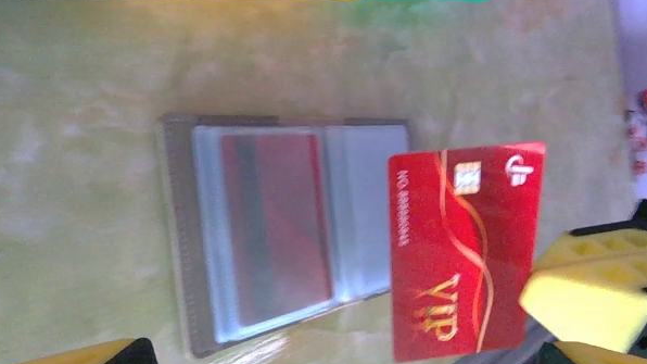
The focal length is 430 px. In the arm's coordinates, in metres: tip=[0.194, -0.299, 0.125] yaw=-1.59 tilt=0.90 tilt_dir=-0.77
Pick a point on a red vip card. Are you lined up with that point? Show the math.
Red vip card: pixel (464, 204)
Going straight down, the gripper lands at: (179, 291)
Error right in the picture: about 0.063 m
Error up in the picture: about 0.034 m
Picture right, in the arm's axes = (cos(yaw), sin(yaw)) = (cos(-1.59), sin(-1.59)) = (-0.019, -1.000)
Picture up, in the arm's axes = (-sin(yaw), cos(yaw)) = (1.000, -0.019)
Move = error right * picture right + error up * picture up = 0.063 * (-0.019, -1.000) + 0.034 * (1.000, -0.019) = (0.033, -0.064) m
Target = tip + move = (0.194, -0.299) + (0.033, -0.064) = (0.227, -0.363) m
Distance to move = sqrt(0.033^2 + (-0.064)^2) = 0.072 m
Lined up (within 0.02 m)? 0.072 >= 0.02, so no
